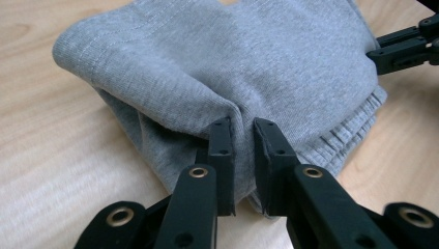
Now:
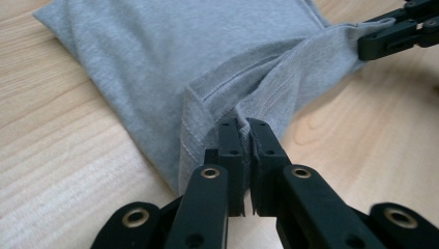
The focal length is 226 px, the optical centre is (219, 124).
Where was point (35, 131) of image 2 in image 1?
[85, 161]
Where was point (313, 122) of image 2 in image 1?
[360, 164]
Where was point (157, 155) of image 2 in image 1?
hidden
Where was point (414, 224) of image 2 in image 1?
on the gripper
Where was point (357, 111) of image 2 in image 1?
[405, 152]
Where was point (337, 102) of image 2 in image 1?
[384, 141]
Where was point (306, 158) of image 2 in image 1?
hidden
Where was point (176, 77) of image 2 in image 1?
hidden
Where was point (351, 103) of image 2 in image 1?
[399, 142]
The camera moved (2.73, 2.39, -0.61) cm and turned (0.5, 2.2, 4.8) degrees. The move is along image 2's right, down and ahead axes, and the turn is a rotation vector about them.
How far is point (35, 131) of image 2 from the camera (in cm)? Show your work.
Same point in image 1: (85, 161)
Lens distortion: small
Corrected for the turn = (85, 161) rotated by (-0.5, -2.2, -4.8) degrees = (77, 176)
Parallax in y = 176 - 131 = 45 px
Pixels from centre = 176 - 124 = 52 px
Depth = (focal length × move down - pixels from centre × move ahead) / parallax = (226 × 2.39 - 52 × (-0.61)) / 45 = (540.14 - (-31.72)) / 45 = 571.86 / 45 = 12.7 cm
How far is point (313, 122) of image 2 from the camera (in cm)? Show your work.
Same point in image 1: (360, 164)
Lens distortion: small
Corrected for the turn = (360, 164) rotated by (-0.5, -2.2, -4.8) degrees = (351, 154)
Parallax in x = 351 - 313 = 38 px
Pixels from centre = 351 - 219 = 132 px
Depth = (focal length × move right - pixels from centre × move ahead) / parallax = (226 × 2.73 - 132 × (-0.61)) / 38 = (616.98 - (-80.52)) / 38 = 697.5 / 38 = 18.4 cm
